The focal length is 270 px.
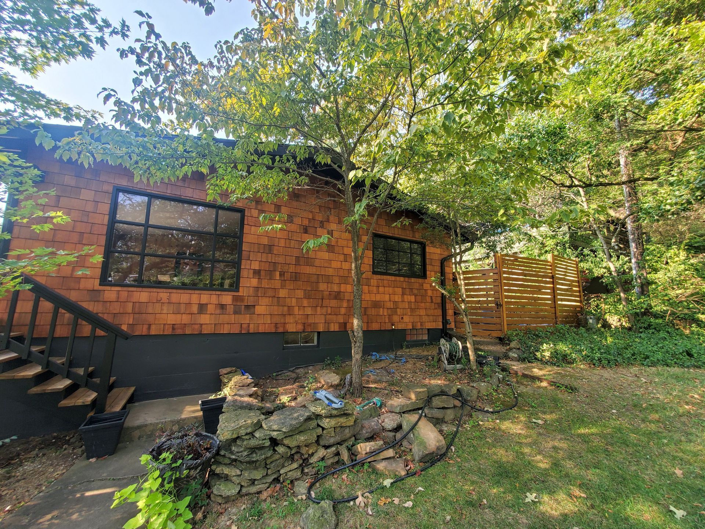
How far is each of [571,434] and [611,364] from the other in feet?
13.5

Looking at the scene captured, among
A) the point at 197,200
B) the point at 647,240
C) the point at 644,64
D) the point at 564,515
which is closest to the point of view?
the point at 564,515

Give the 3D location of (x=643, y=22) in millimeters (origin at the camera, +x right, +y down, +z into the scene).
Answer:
(6829, -5673, 6305)

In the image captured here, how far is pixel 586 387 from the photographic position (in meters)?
4.56

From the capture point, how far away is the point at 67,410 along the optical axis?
3.35 m

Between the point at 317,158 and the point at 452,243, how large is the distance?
3.03 metres

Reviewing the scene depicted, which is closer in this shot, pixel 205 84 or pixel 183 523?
pixel 183 523

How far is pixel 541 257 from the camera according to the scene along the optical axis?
1123cm

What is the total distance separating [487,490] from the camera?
2324 mm

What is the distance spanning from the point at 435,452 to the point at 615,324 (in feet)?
31.1

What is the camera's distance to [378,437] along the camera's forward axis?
3002mm

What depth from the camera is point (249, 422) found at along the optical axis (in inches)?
99.4

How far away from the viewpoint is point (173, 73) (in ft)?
10.9

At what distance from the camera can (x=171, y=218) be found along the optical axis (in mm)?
4414

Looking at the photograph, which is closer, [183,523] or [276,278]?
[183,523]

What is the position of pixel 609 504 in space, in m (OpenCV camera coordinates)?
(2.05, 1.92, 2.14)

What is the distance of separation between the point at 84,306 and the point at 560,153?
9.88 metres

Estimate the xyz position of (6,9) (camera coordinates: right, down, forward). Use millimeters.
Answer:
(-3938, -2905, 3057)

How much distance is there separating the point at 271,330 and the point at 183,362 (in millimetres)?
1408

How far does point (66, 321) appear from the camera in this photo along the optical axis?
3.56 m

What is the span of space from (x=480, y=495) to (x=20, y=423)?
16.7 feet

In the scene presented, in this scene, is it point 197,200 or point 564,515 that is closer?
point 564,515

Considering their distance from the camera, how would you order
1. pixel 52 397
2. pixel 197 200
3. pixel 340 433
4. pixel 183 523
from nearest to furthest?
pixel 183 523, pixel 340 433, pixel 52 397, pixel 197 200
